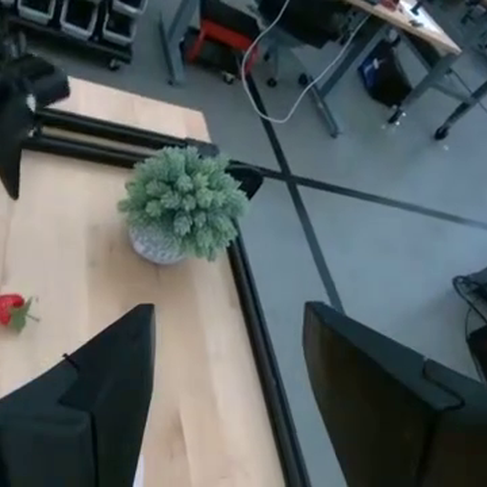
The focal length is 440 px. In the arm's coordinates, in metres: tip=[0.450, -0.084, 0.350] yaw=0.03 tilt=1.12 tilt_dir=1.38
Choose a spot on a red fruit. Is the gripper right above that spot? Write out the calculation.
Red fruit: pixel (11, 309)
Going straight down, the gripper lands: below the image
Gap right in the image ≈ -0.059 m
Gap up in the image ≈ 0.178 m
Image right, in the arm's axes = (cos(yaw), sin(yaw)) = (cos(0.03), sin(0.03)) = (1.000, 0.030)
Image up, in the arm's axes = (-sin(yaw), cos(yaw)) = (-0.030, 1.000)
Move = gap right × image right + gap up × image up = -0.059 × (1.000, 0.030) + 0.178 × (-0.030, 1.000) = (-0.064, 0.176) m
New position = tip + move = (0.450, -0.084) + (-0.064, 0.176) = (0.386, 0.092) m
Length of the move = √((-0.064)² + 0.176²) = 0.187 m
Lined up (within 0.02 m)? 0.187 ≥ 0.02, so no
